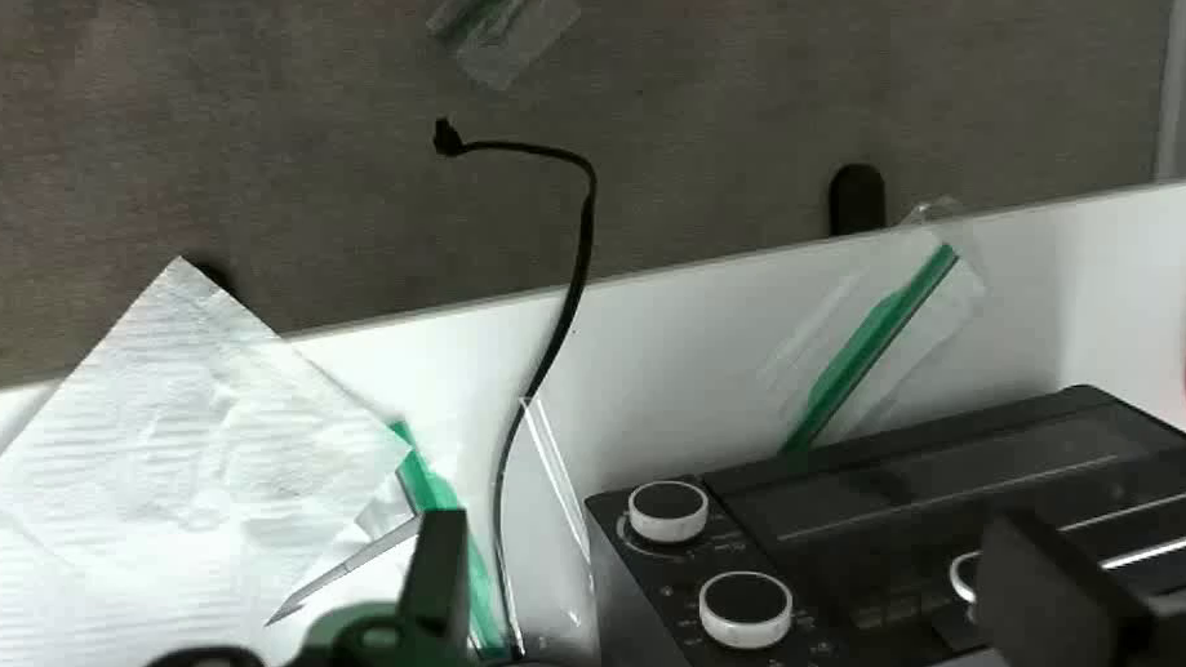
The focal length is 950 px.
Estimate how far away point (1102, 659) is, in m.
0.126
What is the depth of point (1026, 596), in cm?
14.4
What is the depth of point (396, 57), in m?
1.180
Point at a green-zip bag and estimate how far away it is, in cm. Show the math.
Pixel: (869, 350)
Edge pixels: (794, 421), (949, 246)
Span in pixels = √((949 - 794)² + (421 - 246)²) = 234 px
Real span ≈ 14.3 cm
Distance from the camera = focal length · real span / span in pixels = 950 · 14.3 / 234 = 58.1 cm
